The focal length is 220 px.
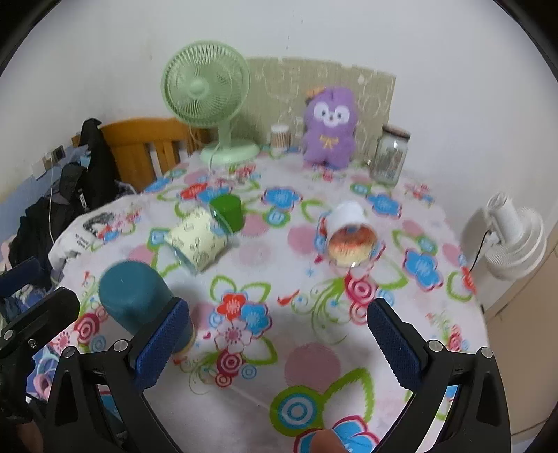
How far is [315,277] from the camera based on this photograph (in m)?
0.274

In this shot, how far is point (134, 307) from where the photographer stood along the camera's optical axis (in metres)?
0.123

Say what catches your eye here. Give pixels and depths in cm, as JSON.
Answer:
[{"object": "small pot", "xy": [280, 136], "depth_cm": 55.6}]

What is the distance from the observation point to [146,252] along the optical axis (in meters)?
0.295

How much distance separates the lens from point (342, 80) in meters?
0.443

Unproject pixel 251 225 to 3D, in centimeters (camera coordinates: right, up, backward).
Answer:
(-4.2, 2.1, -34.6)

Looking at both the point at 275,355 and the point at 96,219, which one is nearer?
the point at 275,355

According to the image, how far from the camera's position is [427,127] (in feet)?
1.467

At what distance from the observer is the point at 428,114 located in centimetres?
42.0

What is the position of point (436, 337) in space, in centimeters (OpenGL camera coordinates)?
(20.6, -12.8, -19.8)

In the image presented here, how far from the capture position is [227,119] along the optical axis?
1.426ft

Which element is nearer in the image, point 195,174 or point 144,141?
point 195,174

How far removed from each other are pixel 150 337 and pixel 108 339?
21.6cm

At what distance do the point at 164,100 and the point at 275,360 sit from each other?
1.840 feet

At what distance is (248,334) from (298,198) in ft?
0.892

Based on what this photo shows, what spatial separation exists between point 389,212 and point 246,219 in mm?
279

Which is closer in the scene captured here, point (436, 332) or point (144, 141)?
point (436, 332)

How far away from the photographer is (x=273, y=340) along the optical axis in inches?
8.33
